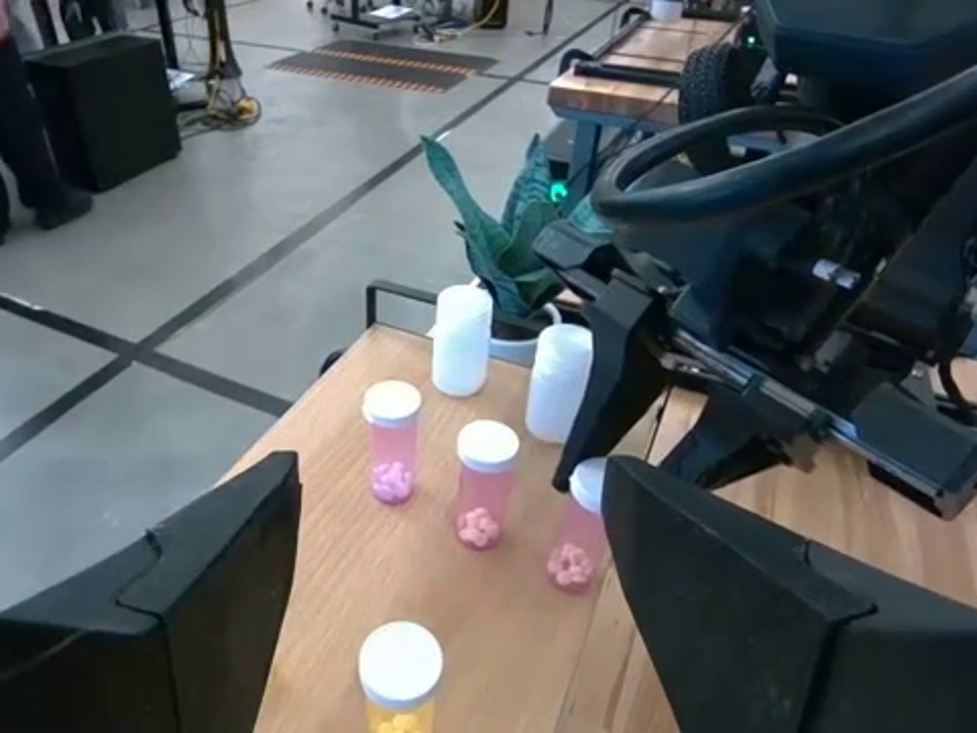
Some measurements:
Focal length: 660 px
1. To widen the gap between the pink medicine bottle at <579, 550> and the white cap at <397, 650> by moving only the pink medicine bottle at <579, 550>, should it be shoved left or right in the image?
Right.
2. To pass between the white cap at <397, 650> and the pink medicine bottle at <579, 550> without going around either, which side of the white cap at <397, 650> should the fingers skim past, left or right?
Right.
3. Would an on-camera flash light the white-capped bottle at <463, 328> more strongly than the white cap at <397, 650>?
No.
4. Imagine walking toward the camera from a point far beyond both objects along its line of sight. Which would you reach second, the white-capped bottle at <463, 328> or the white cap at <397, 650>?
The white cap.
